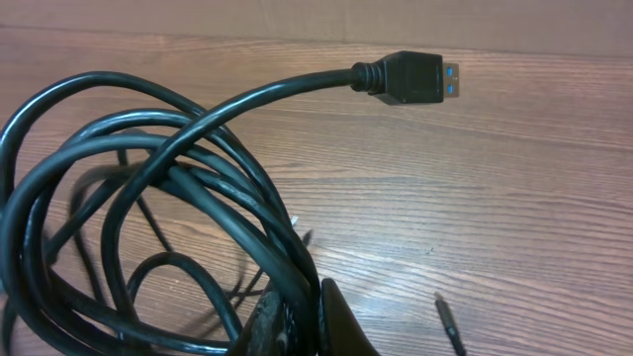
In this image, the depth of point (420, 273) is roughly 41.0 cm.
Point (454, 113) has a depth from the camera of 50.0 cm.
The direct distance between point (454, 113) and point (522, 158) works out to 11.7 cm.
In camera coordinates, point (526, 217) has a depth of 42.2 cm.
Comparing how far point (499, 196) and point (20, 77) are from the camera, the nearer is point (499, 196).
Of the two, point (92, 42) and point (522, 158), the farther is point (92, 42).
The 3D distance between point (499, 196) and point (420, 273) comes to 15.5 cm.
